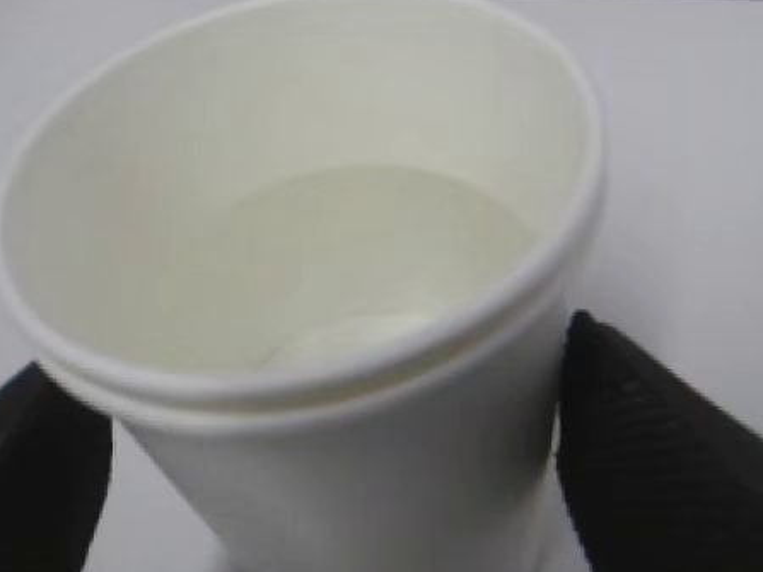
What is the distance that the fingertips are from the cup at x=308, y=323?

41 millimetres.

